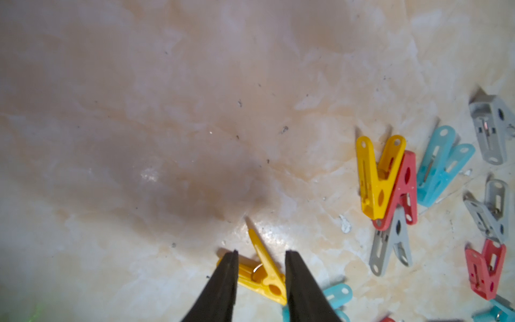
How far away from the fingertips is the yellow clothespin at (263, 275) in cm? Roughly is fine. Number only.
4

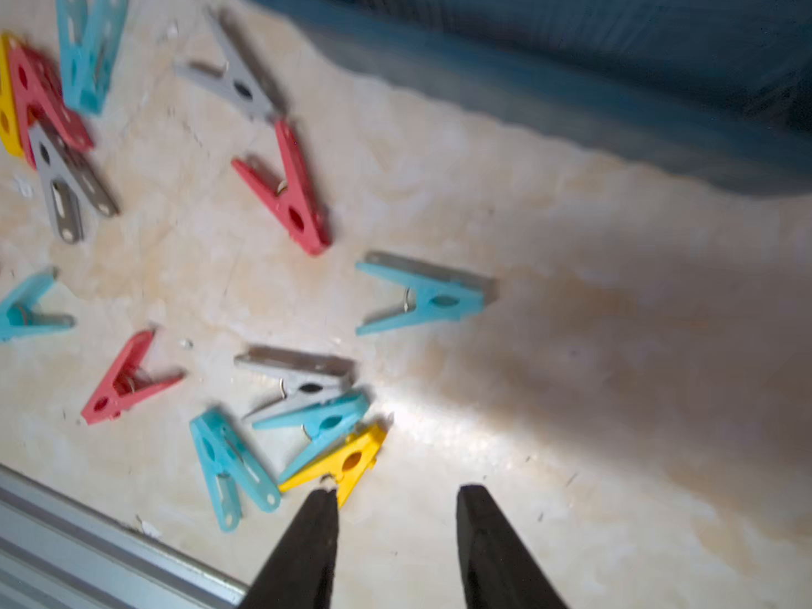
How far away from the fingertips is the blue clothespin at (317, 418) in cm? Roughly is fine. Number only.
8

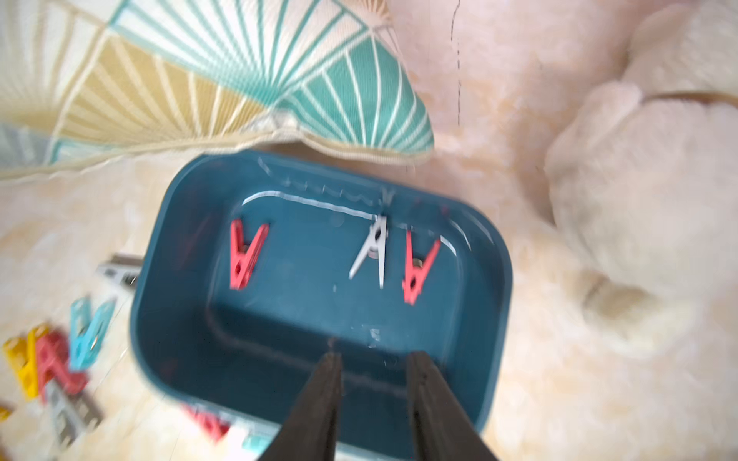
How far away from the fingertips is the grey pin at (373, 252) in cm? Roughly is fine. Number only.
14

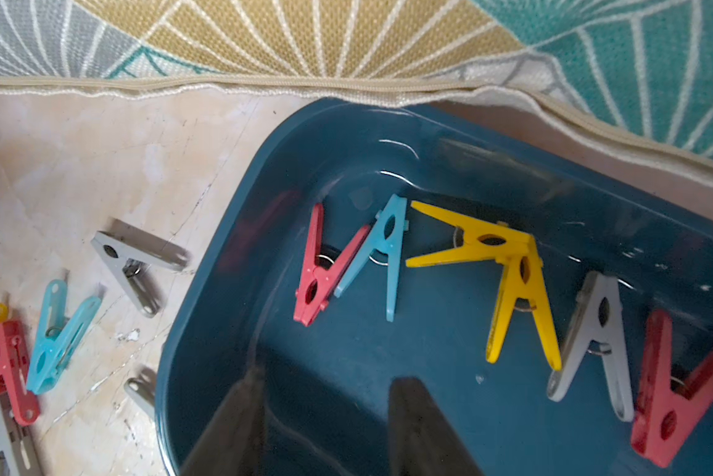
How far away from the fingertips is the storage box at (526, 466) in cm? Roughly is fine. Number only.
14

